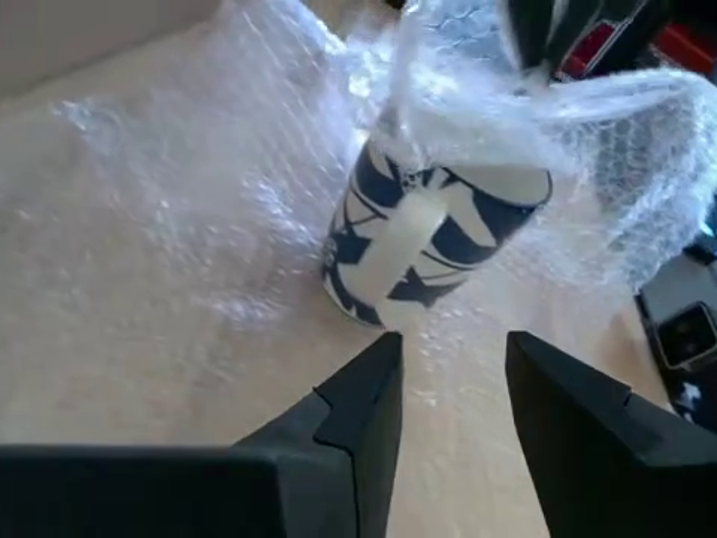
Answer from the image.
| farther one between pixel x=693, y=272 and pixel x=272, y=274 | Pixel x=693, y=272 |
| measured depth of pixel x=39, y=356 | 18.5cm |
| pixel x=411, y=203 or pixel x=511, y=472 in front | Pixel x=411, y=203 |
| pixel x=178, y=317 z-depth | 21.8cm |
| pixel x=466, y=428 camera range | 24.7cm |
